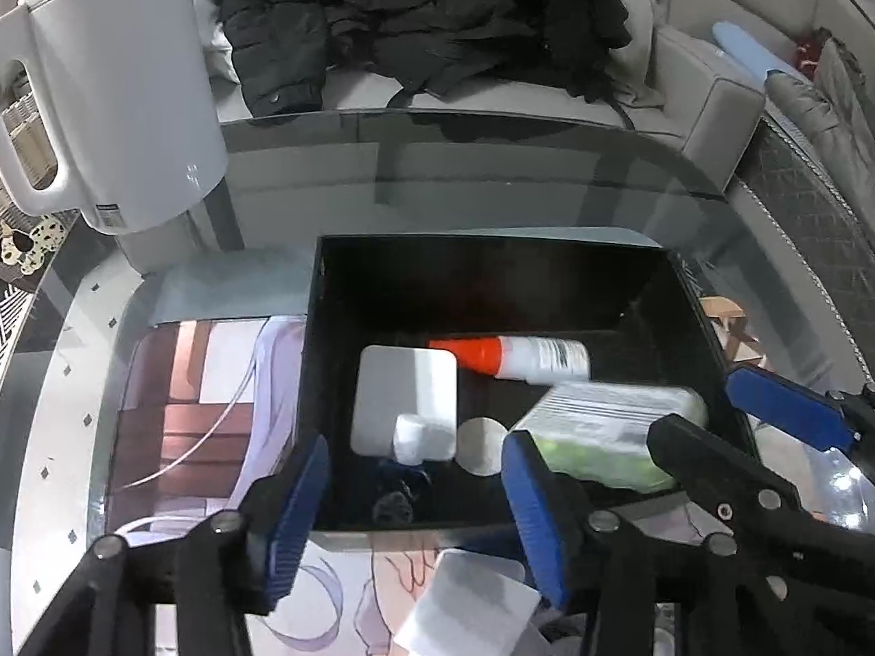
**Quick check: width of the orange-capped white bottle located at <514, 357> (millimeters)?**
about 21 millimeters

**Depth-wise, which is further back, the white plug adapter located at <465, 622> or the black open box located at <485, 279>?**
the black open box

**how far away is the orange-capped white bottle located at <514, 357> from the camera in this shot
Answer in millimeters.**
about 199 millimeters

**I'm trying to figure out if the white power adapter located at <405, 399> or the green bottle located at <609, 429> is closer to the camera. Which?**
the green bottle

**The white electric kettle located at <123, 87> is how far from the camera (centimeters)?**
about 19.4 centimeters

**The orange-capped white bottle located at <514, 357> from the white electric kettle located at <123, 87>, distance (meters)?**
about 0.298 meters

